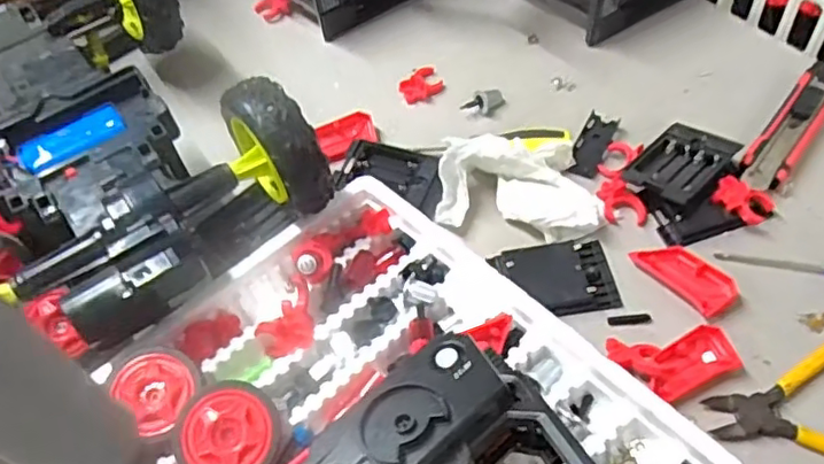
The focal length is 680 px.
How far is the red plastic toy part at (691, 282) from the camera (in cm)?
46.1
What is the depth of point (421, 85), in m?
0.59
